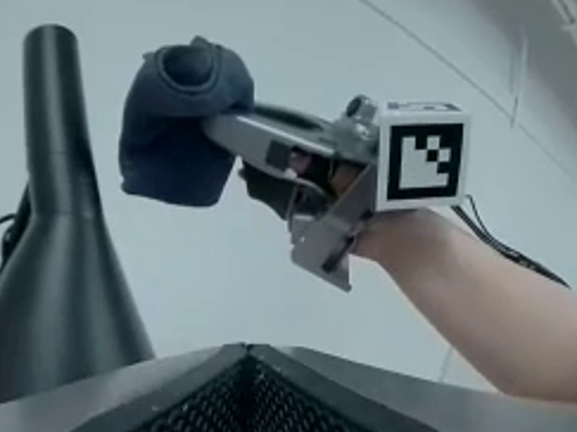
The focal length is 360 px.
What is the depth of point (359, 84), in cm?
135.6
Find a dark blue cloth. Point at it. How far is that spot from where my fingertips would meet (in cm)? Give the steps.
Where the fingertips would meet: pixel (269, 331), depth: about 11.0 cm
Dark blue cloth: pixel (195, 81), depth: about 25.0 cm
Ahead = object depth - fingertip depth = 25.0 - 11.0 = 14.0 cm
Right of the fingertips: about -4.3 cm
Down from the fingertips: about -11.4 cm
Distance = sqrt(ahead^2 + right^2 + down^2) = sqrt(14.0^2 + (-4.3)^2 + (-11.4)^2) = 18.6 cm
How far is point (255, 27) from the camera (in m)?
1.170
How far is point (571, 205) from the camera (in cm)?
234.8
